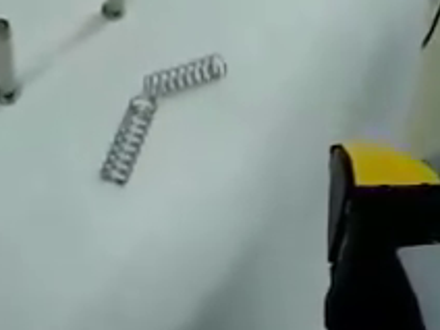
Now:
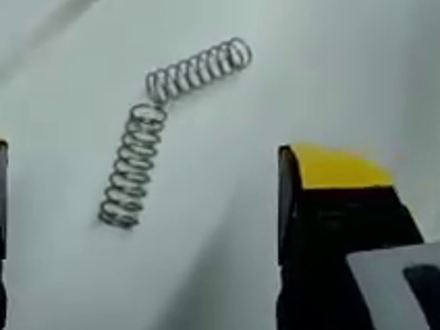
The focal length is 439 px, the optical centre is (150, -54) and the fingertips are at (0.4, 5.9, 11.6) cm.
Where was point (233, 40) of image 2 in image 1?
[213, 55]
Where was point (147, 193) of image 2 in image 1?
[136, 162]
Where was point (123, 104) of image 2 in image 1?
[126, 98]
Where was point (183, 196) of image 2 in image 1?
[168, 173]
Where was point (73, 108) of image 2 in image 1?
[89, 99]
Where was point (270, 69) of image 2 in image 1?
[242, 80]
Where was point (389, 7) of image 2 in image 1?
[358, 38]
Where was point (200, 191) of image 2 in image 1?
[184, 171]
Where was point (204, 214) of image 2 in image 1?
[187, 190]
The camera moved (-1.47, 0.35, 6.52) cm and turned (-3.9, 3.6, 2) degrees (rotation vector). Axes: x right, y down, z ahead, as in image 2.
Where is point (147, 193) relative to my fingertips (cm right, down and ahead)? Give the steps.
In image 1: (136, 162)
Lens distortion: significant, but it mostly cancels in the depth
Without the rotation = (136, 162) rotated by (3.9, -3.6, -2) degrees = (116, 128)
Parallax in y = 128 - 193 = -65 px
Pixels from centre = 128 - (-54) = 182 px
Depth = (focal length * move down - pixels from centre * move ahead) / parallax = (439 * 0.35 - 182 * 6.52) / (-65) = (153.65 - 1186.64) / (-65) = -1032.99 / (-65) = 15.9 cm
Right of the camera ~ -0.1 cm
Down from the camera ~ 10.0 cm
From the fingertips = (right, down, depth) - fingertips = (-0.1, 10.0, 15.9) - (0.4, 5.9, 11.6) = (-0.5, 4.1, 4.3) cm
If I closed now, would that point be between the fingertips? no
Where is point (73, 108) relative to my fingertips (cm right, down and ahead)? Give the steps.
In image 1: (89, 99)
Lens distortion: significant, but it mostly cancels in the depth
Without the rotation = (89, 99) rotated by (3.9, -3.6, -2) degrees = (67, 70)
Parallax in y = 70 - 108 = -38 px
Pixels from centre = 70 - (-54) = 124 px
Depth = (focal length * move down - pixels from centre * move ahead) / parallax = (439 * 0.35 - 124 * 6.52) / (-38) = (153.65 - 808.48) / (-38) = -654.83 / (-38) = 17.2 cm
Right of the camera ~ -3.2 cm
Down from the camera ~ 6.7 cm
From the fingertips = (right, down, depth) - fingertips = (-3.2, 6.7, 17.2) - (0.4, 5.9, 11.6) = (-3.6, 0.8, 5.6) cm
If I closed now, would that point be between the fingertips? no
